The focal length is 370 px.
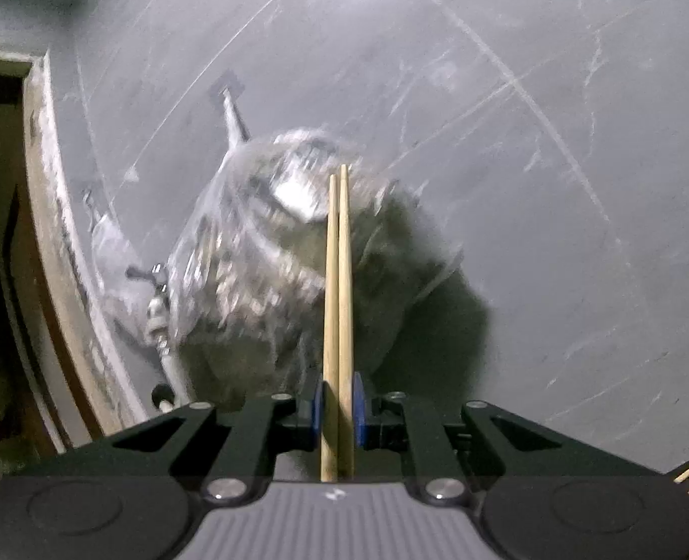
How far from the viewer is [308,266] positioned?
0.262 m

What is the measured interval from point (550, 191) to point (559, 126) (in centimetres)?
6.3

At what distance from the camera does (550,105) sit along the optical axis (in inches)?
11.10

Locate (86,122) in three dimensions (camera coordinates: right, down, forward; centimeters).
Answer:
(-55.1, -34.3, 60.7)

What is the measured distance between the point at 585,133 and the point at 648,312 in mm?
175

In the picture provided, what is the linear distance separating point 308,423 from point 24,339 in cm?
169.2

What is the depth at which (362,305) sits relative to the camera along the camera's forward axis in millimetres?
265

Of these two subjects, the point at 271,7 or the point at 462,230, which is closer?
the point at 462,230

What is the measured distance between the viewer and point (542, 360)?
0.317 meters

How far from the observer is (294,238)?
0.269 meters

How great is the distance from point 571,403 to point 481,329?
12.5 cm

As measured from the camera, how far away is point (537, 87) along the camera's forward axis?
0.284 metres

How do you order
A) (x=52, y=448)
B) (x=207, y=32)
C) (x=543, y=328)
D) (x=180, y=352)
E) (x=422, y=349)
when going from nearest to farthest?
(x=180, y=352) → (x=543, y=328) → (x=422, y=349) → (x=207, y=32) → (x=52, y=448)

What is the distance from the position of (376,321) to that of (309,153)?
0.145 metres

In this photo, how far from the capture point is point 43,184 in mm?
515

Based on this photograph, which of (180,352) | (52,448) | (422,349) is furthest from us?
(52,448)

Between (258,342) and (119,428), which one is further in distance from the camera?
(119,428)

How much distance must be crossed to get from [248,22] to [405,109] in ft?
0.891

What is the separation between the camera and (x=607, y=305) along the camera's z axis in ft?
0.927

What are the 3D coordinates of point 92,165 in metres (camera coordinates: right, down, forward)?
(-0.495, -0.230, 0.589)

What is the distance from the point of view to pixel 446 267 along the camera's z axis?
30.1 cm

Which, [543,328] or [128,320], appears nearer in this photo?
[543,328]

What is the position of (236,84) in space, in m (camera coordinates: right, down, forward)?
(-0.141, -0.259, 0.430)
